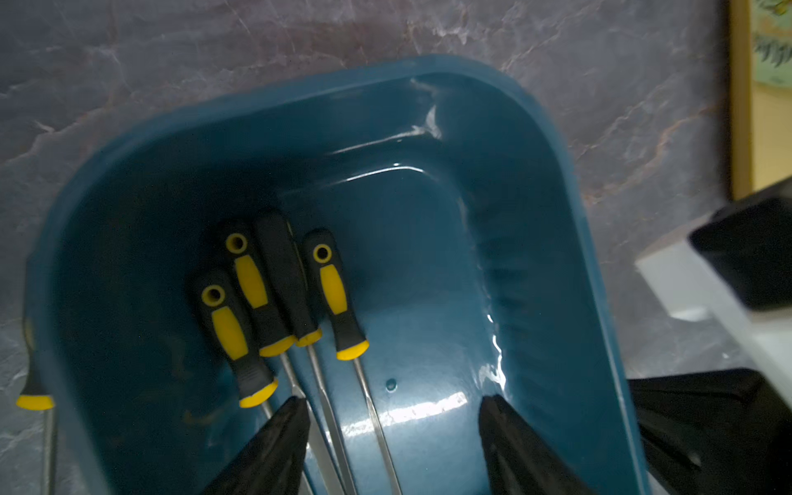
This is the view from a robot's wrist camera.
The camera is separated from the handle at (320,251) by 13 centimetres.
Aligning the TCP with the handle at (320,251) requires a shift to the left.
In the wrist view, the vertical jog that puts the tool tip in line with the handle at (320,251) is 3 centimetres up.
